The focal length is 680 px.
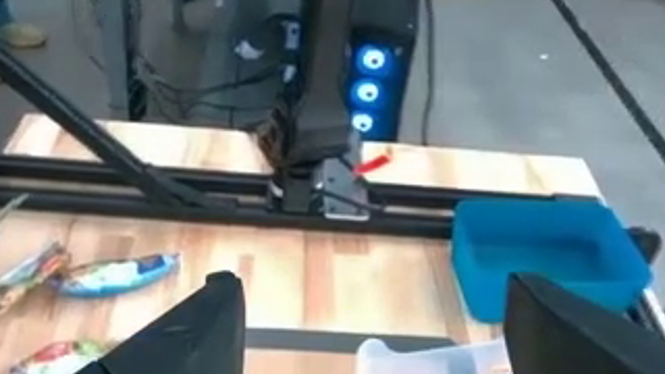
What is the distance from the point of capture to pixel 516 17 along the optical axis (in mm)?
3512

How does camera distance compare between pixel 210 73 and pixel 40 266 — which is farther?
pixel 210 73

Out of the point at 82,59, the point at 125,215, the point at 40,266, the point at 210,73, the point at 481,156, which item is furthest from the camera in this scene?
the point at 82,59

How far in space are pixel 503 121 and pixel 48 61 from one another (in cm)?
174.8

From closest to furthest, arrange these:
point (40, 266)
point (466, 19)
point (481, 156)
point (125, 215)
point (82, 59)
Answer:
point (40, 266)
point (125, 215)
point (481, 156)
point (82, 59)
point (466, 19)

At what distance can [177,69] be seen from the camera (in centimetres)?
234.1

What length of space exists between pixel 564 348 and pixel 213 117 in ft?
6.75

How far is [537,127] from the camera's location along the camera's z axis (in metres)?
2.65

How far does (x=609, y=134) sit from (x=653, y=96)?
468 millimetres

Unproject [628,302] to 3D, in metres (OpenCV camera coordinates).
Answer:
(0.304, 0.118, 0.694)

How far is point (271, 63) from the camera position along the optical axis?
2.31 metres

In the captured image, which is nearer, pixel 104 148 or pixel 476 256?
pixel 104 148

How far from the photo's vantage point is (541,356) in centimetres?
9.3

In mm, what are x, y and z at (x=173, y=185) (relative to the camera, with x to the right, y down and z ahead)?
(-176, -1, 748)

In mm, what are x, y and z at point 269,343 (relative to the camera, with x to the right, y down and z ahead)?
(-61, 150, 646)

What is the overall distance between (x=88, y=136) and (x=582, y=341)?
0.68 m

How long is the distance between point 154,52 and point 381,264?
1910mm

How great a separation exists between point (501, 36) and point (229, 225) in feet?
9.23

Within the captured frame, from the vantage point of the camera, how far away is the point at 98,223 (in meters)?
0.75

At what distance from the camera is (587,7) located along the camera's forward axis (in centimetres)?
375.4

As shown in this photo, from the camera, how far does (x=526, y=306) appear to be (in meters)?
0.10

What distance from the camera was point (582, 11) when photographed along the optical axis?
12.108 ft

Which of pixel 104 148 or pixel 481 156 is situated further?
pixel 481 156
